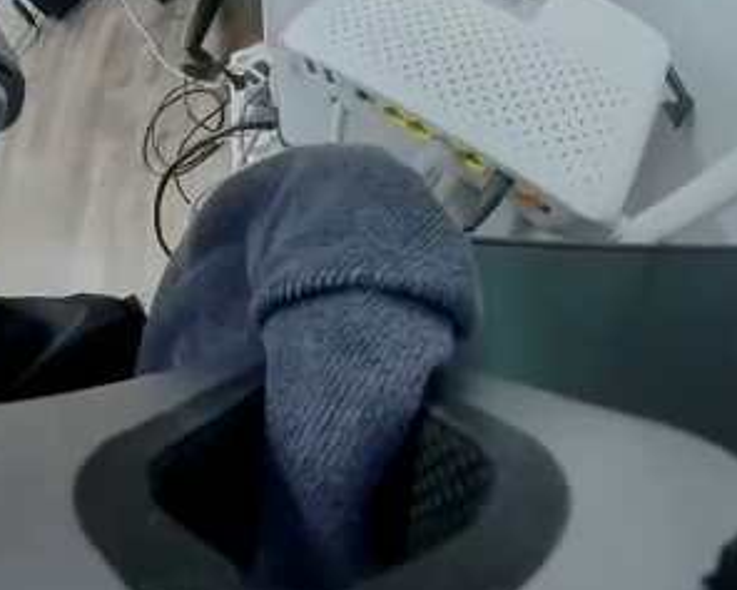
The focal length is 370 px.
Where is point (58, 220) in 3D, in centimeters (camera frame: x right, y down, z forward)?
(-71.9, -12.4, 70.8)

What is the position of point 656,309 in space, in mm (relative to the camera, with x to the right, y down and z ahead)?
(97, 11, 117)

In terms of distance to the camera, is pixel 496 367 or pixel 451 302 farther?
pixel 496 367

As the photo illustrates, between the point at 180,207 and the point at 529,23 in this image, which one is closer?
the point at 529,23

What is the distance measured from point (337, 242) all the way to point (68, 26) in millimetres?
1489

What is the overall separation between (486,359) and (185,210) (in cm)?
67.2

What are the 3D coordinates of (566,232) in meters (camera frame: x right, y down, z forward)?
(0.086, -0.023, 0.155)

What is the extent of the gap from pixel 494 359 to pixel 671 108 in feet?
0.714

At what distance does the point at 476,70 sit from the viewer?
14.1cm

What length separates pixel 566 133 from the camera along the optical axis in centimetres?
13.6

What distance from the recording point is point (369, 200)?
88 millimetres

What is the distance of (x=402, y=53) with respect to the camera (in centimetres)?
14.6

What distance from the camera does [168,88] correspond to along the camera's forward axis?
0.690 metres

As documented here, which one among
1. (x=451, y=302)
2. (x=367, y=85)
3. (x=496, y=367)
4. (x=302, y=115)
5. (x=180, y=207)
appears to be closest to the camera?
(x=451, y=302)

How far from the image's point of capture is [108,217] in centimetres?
68.6

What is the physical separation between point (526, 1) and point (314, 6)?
0.111 m

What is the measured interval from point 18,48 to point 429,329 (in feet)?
5.608

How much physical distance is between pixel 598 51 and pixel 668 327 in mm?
123

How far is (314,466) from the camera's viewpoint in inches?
2.98

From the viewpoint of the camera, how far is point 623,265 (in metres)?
0.119

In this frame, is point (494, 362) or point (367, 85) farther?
point (367, 85)

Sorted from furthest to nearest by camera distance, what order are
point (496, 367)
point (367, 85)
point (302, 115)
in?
1. point (302, 115)
2. point (367, 85)
3. point (496, 367)

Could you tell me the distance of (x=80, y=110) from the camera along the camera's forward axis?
73.6 cm
